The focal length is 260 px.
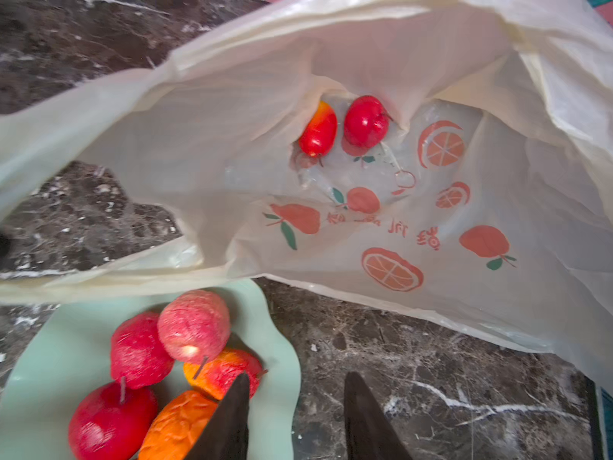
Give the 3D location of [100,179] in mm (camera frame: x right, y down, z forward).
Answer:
(-262, -59, 315)

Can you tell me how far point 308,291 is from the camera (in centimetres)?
30.7

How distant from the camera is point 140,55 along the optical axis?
0.388 meters

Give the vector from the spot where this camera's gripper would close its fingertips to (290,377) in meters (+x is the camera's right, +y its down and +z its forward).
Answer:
(-0.010, 0.067, 0.128)

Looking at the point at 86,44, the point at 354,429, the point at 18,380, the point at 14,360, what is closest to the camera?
the point at 354,429

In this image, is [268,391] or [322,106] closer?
[268,391]

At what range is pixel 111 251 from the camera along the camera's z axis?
28.9 centimetres

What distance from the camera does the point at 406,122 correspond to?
1.168ft

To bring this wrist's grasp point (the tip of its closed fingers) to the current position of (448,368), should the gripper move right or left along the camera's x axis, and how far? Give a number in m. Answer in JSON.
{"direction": "right", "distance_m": 0.167}

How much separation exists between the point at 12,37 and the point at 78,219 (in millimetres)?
311

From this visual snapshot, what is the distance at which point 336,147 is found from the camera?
358 mm

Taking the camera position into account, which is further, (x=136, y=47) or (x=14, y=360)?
(x=136, y=47)

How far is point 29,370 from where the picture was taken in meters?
0.193

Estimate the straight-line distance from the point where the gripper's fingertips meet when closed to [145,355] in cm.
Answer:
18.2

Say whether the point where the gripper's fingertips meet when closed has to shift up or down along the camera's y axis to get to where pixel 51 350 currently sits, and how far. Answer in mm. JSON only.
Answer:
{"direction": "down", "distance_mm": 40}

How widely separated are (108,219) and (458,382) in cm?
44.7

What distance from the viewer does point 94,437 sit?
0.611 feet

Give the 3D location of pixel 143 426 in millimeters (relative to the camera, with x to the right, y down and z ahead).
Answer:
(-136, 154, 206)

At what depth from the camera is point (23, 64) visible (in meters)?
0.354

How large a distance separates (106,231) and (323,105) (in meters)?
0.291

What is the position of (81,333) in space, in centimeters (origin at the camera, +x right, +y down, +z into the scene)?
(-19.5, 8.4, 21.2)

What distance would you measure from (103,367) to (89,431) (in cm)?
5.1

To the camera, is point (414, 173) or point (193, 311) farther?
point (414, 173)

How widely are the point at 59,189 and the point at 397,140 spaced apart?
44.1cm

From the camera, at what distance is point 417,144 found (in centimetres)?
36.8

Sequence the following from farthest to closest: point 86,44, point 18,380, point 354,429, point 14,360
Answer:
point 86,44 → point 14,360 → point 18,380 → point 354,429

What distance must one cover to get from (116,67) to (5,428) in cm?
41.8
